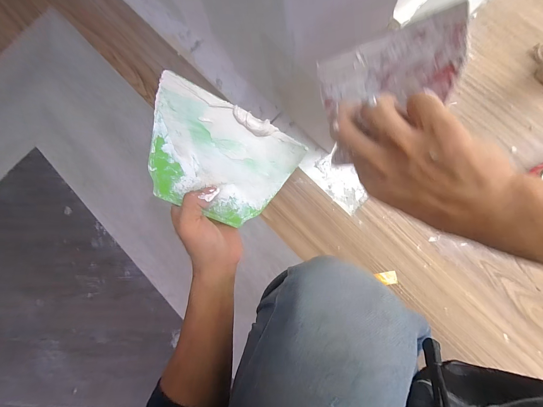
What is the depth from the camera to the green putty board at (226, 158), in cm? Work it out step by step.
Edge pixels: (155, 95), (297, 166)
True span across the view ≈ 18.5 cm
Span in the image = √((297 - 155)² + (166 - 95)²) = 159 px
Focal length ≈ 250 px
Distance from the camera = focal length × true span / span in the image = 250 × 18.5 / 159 = 29.1 cm
